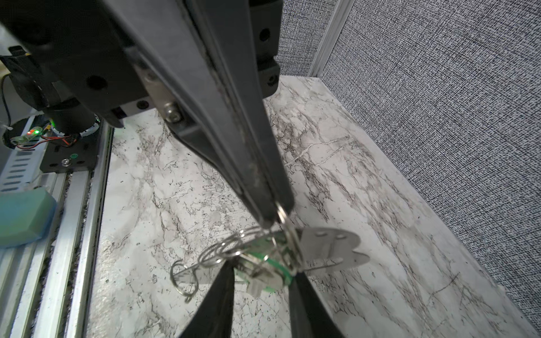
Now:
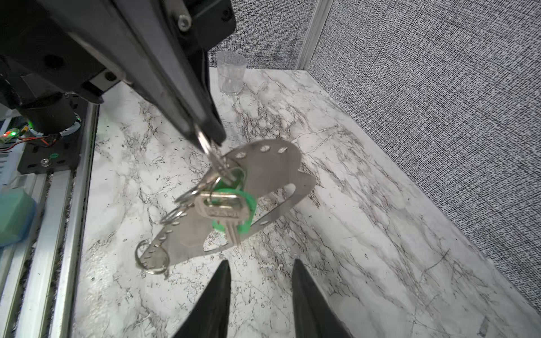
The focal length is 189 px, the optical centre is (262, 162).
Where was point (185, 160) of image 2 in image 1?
[198, 166]
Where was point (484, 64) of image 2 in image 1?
[506, 86]
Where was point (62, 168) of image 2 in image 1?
[81, 168]
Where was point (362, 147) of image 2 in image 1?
[373, 160]
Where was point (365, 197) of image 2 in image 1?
[375, 213]
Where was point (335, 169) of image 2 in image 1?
[345, 183]
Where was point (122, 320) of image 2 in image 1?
[133, 324]
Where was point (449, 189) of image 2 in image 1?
[461, 210]
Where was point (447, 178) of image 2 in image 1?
[460, 198]
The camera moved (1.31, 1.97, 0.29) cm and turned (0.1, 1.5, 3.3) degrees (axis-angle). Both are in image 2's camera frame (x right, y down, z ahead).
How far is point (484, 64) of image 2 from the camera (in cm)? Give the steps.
Same point in image 1: (506, 86)
Lens distortion: small, but non-square pixels can throw off triangulation
Depth by eye ≈ 40.1 cm
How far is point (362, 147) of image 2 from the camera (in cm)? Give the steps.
Same point in image 1: (373, 160)
Lens distortion: small
Corrected for the turn = (373, 160) rotated by (-0.1, -1.5, -3.3) degrees = (366, 154)
Parallax in y = 154 - 147 = 7 px, too small to triangulate
Depth by eye ≈ 55.6 cm
